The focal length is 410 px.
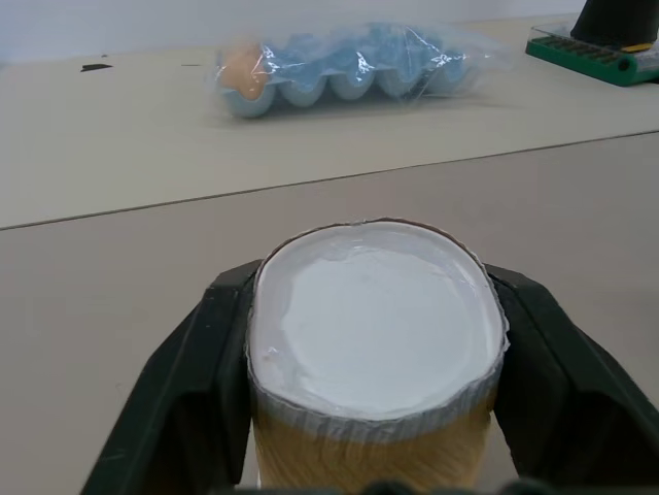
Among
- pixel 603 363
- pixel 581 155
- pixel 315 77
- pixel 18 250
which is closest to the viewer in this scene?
pixel 603 363

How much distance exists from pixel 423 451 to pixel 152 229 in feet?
0.686

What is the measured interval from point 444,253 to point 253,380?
44 mm

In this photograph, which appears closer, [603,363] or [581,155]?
[603,363]

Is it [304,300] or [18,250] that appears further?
[18,250]

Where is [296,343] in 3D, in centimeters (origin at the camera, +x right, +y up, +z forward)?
(-0.6, -1.6, 6.9)

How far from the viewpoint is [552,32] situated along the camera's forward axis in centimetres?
47.1

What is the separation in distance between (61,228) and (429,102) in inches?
12.34

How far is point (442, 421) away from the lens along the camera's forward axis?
6.2 cm

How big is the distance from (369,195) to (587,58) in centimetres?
34.1

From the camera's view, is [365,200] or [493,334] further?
[365,200]

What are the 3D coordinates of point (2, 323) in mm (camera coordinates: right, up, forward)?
(-144, -33, 176)

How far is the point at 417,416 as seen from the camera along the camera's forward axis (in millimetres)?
60

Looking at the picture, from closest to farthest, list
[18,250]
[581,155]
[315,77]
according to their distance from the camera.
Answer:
[18,250] → [581,155] → [315,77]

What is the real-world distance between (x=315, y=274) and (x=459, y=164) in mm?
233

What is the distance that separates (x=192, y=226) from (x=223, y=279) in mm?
163

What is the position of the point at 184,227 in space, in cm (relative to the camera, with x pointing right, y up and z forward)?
(-8.4, 1.1, 23.2)

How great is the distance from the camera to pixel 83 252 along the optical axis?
216 millimetres

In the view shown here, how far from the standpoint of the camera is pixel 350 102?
384mm

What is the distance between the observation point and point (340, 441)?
0.202 ft

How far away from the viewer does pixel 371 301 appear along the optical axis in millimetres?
76

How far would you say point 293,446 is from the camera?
0.214 ft

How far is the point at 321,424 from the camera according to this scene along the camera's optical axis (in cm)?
6.1
